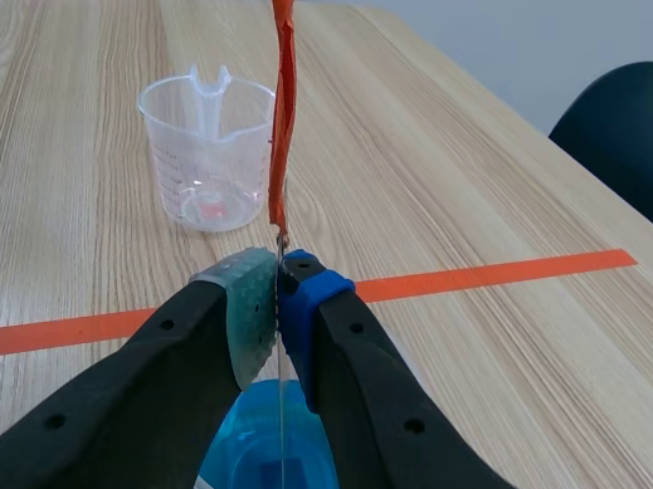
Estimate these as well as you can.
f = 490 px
The camera is separated from pixel (593, 278) by 38.4 cm.
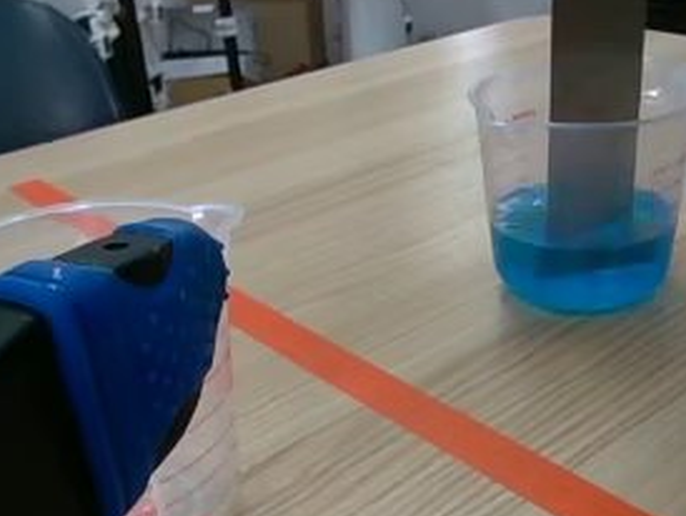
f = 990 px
The camera is separated from pixel (16, 131) by 72.8 cm.
